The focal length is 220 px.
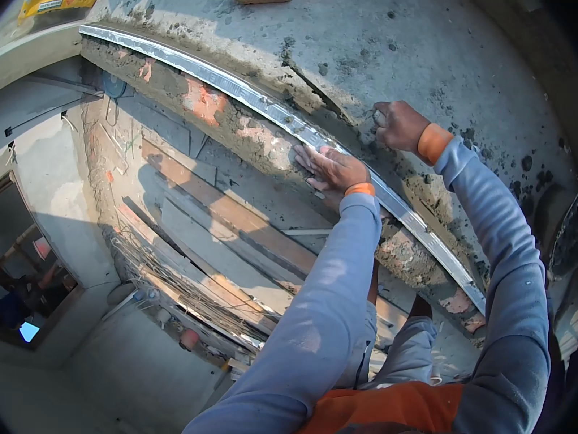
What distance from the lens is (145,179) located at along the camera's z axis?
138.0 cm

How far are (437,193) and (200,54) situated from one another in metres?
0.71

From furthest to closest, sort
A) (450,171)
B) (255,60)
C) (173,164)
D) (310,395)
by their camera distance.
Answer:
(173,164), (255,60), (450,171), (310,395)

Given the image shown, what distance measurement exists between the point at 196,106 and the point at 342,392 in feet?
2.56

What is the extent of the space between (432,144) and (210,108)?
1.513 feet

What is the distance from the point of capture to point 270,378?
175 mm

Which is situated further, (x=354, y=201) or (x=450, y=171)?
(x=354, y=201)

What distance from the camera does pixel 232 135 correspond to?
18.78 inches

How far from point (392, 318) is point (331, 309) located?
1265mm

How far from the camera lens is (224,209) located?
3.869 feet

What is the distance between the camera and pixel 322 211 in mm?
504

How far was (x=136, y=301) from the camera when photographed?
370.1 cm

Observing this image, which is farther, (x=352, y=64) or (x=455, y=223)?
(x=455, y=223)

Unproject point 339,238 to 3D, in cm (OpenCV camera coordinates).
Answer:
(7.3, 3.1, 31.2)

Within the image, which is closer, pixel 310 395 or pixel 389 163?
pixel 310 395

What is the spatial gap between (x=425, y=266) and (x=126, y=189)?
2237 mm

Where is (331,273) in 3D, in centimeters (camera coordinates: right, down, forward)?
(5.5, 7.1, 27.3)

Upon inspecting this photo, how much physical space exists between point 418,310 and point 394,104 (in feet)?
2.72

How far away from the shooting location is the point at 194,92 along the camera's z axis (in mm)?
443

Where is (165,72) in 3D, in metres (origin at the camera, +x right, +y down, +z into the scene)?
(-0.314, -0.377, 0.418)

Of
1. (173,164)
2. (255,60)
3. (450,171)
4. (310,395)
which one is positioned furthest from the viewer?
(173,164)

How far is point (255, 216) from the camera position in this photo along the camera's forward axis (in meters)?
1.14

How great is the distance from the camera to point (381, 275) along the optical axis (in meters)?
1.10
